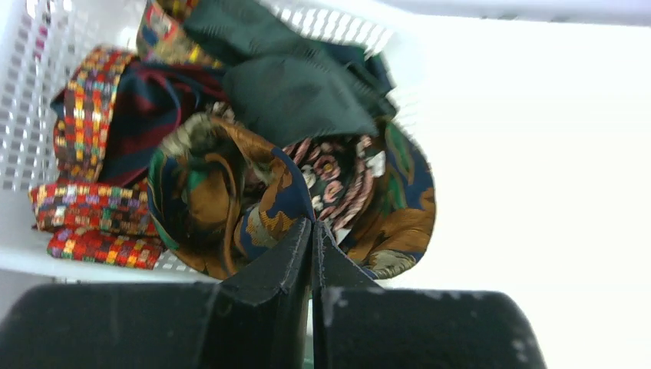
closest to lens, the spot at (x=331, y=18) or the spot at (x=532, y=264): spot at (x=331, y=18)
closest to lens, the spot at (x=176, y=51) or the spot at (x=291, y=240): spot at (x=291, y=240)
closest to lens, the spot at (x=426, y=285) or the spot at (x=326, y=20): spot at (x=326, y=20)
